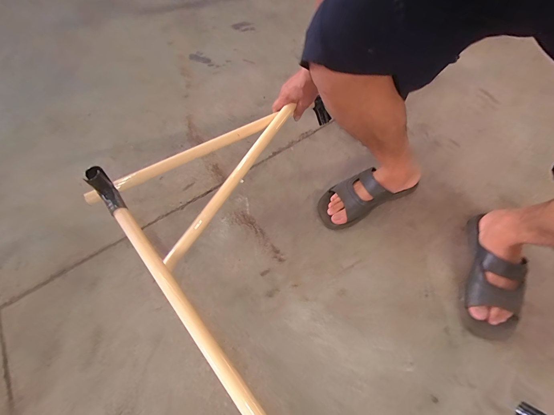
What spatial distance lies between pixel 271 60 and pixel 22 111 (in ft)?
2.79

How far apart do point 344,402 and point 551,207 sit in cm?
47.4

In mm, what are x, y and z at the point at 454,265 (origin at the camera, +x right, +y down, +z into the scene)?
(404, 132, 632)

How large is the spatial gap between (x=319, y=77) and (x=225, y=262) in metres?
0.46

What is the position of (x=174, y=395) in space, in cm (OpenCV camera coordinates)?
(-19.9, 36.3, 53.7)

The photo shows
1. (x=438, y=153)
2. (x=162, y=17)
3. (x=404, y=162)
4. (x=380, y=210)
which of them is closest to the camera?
(x=404, y=162)

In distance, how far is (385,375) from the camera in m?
0.53

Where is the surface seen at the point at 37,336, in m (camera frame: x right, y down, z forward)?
(-0.518, 0.280, 0.601)

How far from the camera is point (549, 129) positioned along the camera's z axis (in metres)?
0.84

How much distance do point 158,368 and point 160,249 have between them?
0.26 m

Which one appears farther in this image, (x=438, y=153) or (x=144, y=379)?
(x=438, y=153)

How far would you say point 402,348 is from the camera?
547mm

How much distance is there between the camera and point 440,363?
538 mm

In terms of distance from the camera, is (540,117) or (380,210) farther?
(540,117)

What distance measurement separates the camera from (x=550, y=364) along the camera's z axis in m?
0.54

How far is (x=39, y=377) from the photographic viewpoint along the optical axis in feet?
1.86

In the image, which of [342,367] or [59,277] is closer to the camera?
[342,367]

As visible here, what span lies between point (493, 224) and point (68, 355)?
3.099 ft

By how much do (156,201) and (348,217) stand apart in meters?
0.51

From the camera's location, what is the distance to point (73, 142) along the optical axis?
3.546 ft

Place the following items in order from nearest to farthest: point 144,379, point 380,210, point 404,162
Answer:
point 144,379, point 404,162, point 380,210

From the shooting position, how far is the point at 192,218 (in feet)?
2.38

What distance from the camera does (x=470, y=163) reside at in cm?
83.6
